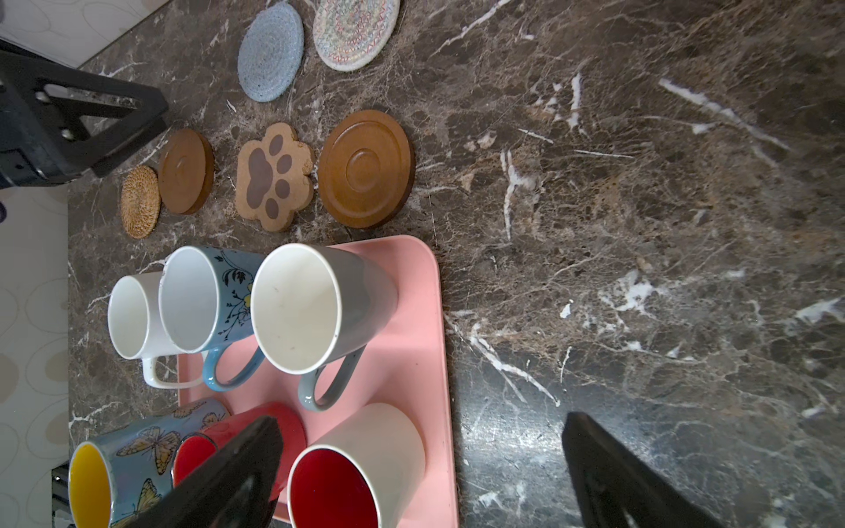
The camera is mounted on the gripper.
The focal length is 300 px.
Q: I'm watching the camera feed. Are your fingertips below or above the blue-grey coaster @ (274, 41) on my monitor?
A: Below.
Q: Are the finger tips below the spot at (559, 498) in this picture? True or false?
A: False.
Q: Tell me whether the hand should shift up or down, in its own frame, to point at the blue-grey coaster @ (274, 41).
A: up
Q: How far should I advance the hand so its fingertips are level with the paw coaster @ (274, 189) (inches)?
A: 11.2
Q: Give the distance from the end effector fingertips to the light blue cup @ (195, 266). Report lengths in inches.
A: 10.4
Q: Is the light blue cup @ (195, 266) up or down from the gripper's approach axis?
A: down
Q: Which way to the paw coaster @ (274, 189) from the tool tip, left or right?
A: left
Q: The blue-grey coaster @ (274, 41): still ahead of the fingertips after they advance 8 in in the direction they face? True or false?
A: True.
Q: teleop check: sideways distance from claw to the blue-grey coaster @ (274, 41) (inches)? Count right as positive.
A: -6.7
